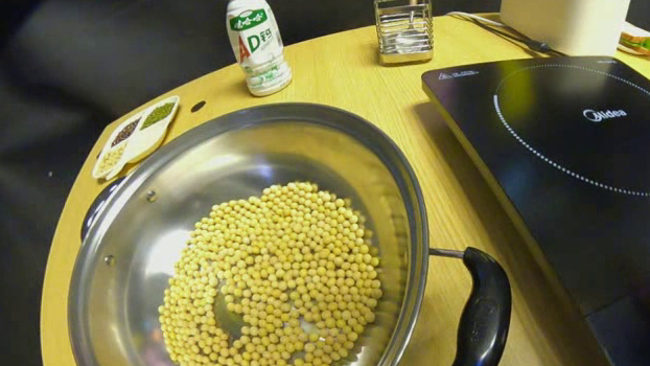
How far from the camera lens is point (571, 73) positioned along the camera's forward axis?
0.255 m

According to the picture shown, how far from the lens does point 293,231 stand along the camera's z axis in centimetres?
24.9

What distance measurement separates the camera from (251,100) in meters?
0.470

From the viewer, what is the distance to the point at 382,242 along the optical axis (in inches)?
8.20

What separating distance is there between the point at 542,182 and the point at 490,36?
0.428 m

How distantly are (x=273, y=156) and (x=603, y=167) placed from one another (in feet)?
0.847

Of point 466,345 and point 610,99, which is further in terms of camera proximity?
point 610,99

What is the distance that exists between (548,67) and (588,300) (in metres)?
0.274

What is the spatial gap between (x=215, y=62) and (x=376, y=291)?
0.671 metres

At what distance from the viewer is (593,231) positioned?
14.1 centimetres

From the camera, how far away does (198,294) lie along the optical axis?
235 millimetres

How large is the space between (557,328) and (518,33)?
0.535m

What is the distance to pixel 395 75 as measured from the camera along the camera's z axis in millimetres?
416

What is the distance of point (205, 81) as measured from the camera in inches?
23.87

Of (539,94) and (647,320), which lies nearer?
(647,320)

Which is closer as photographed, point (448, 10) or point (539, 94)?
point (539, 94)

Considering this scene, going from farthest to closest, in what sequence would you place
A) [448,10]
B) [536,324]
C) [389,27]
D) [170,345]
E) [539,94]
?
[448,10] > [389,27] > [539,94] > [170,345] > [536,324]

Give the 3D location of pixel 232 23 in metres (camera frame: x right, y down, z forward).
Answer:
(-0.139, -0.231, 0.377)

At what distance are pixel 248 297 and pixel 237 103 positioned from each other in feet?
1.138

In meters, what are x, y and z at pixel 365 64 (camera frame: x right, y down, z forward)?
(0.046, -0.199, 0.467)

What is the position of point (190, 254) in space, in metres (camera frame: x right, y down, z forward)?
(-0.118, 0.060, 0.263)

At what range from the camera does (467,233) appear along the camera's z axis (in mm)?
218

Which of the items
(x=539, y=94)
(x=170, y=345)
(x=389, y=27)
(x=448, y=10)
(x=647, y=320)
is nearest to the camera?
(x=647, y=320)
